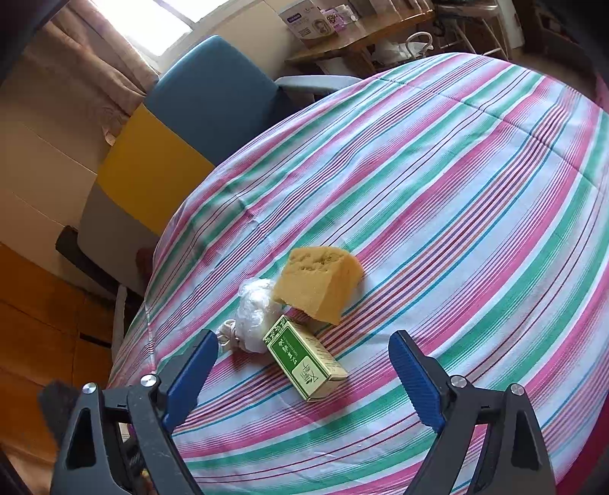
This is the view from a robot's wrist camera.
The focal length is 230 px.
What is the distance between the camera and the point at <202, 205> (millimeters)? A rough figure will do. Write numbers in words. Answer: three hundred seventy-three millimetres
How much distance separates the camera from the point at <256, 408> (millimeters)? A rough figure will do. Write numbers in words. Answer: two hundred nine millimetres
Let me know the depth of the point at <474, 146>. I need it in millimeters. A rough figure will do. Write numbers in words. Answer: one hundred seventy-seven millimetres
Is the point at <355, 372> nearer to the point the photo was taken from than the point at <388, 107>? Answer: yes
